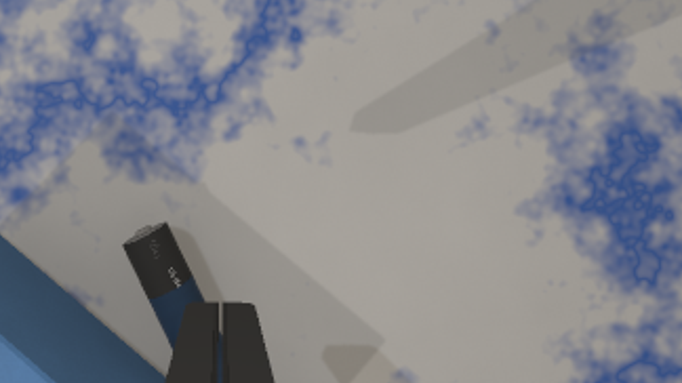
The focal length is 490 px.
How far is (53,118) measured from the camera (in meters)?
0.134

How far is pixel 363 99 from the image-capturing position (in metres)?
0.151

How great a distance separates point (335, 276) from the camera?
0.157m

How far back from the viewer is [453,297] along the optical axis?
0.164 m

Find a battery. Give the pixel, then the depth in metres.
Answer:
(165, 278), 0.133 metres
